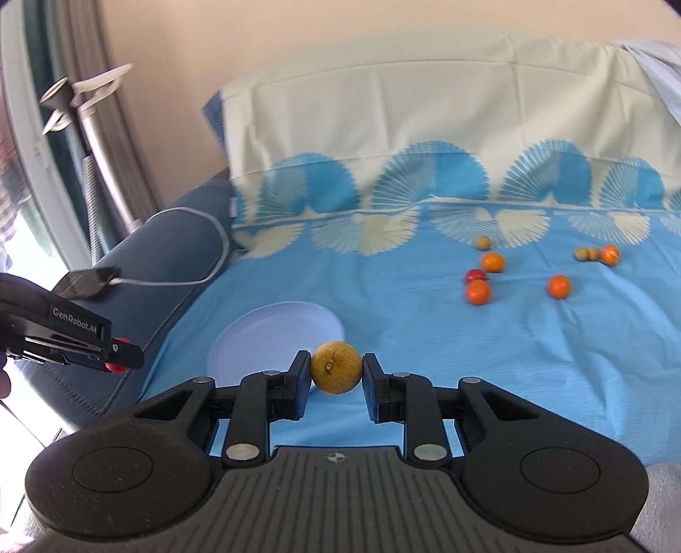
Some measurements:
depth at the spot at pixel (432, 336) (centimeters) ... 41
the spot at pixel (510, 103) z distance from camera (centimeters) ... 53
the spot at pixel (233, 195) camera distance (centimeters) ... 75
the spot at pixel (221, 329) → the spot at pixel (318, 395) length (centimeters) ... 23
